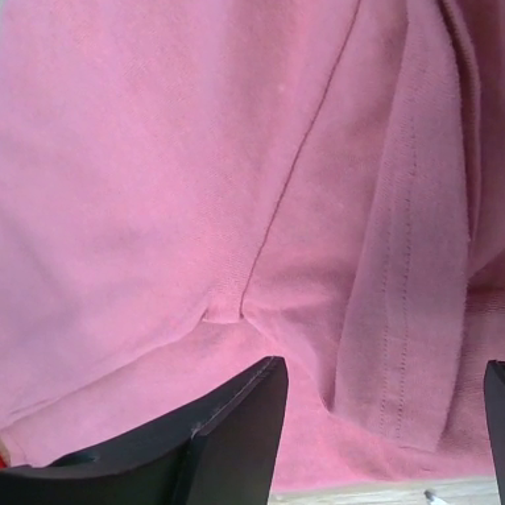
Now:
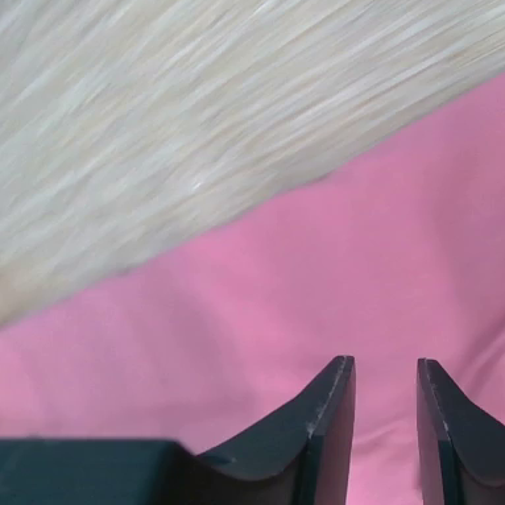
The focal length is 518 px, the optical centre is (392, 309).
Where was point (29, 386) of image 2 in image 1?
out of view
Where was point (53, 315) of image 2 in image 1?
out of view
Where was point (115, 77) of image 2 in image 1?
out of view
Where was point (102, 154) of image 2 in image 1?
out of view
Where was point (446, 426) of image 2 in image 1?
on the gripper
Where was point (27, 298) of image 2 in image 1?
out of view
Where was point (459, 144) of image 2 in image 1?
out of view
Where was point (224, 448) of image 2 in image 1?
on the gripper
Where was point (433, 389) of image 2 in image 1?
on the gripper
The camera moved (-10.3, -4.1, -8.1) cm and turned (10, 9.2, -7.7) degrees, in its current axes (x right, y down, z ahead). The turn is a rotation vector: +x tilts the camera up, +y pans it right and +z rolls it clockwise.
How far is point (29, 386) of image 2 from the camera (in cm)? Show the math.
Same point in image 1: out of view, so can't triangulate
Estimated depth ≈ 40.8 cm
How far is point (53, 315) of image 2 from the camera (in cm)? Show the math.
Same point in image 1: out of view, so can't triangulate
Estimated depth ≈ 37.7 cm
